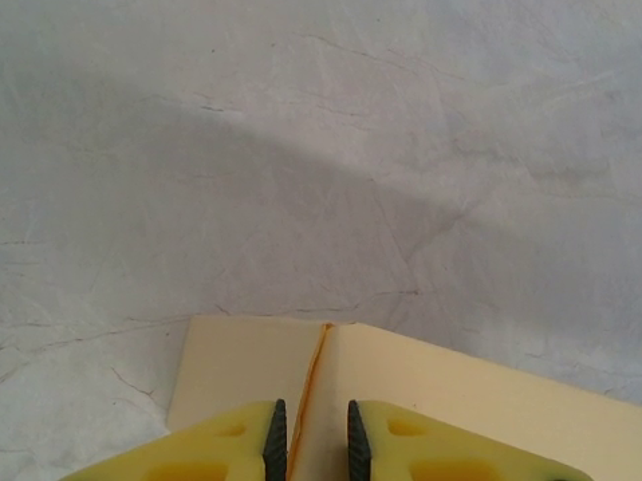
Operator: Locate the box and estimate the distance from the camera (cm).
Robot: <560, 409>, 13.5 cm
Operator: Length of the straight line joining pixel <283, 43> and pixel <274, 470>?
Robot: Just about 18.9 cm.
